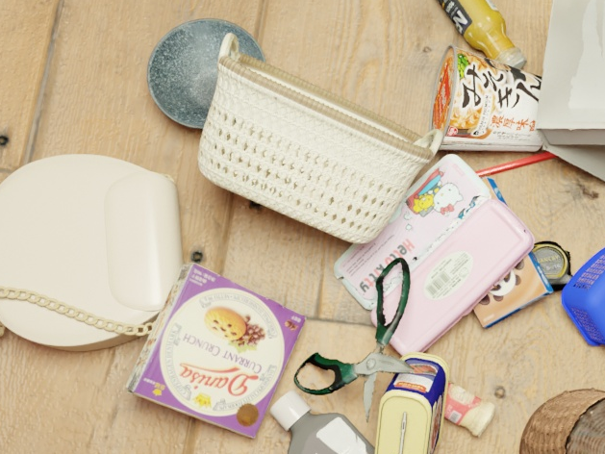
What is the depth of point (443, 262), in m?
0.968
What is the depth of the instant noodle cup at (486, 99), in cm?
102.8
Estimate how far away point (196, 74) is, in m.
1.010
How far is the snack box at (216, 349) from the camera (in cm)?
94.9
